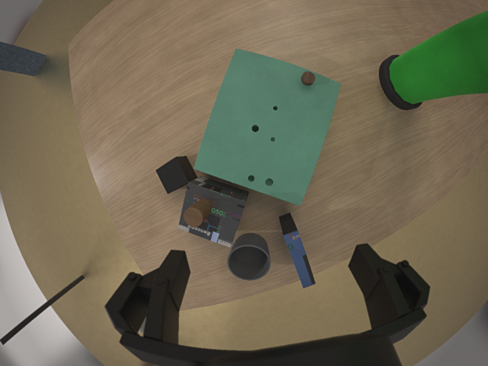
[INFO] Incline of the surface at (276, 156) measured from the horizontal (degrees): 0
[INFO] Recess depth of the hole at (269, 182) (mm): 5
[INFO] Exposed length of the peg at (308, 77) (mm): 8
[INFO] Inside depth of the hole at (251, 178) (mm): 8
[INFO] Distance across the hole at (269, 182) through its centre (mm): 9
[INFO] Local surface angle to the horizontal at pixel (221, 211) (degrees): 0
